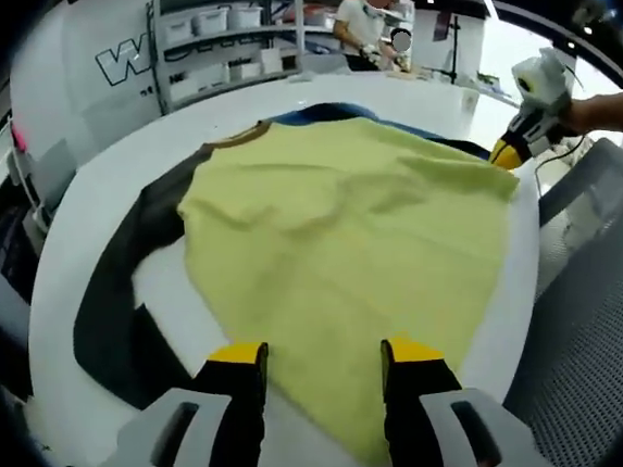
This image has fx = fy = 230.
1. I want to know how far the point at 313,169 is from the camera. Report lengths in inches. Just the number.
10.2
2. How far off is the point at 202,160 from whoever took this picture? Report lengths in inches. Just the number.
12.0
3. What's the depth to the point at 494,129? Report lengths in inches. Just the number.
17.1
4. How far does the point at 375,269 lie from the point of view of this shot? Report lengths in inches. Just the number.
6.2
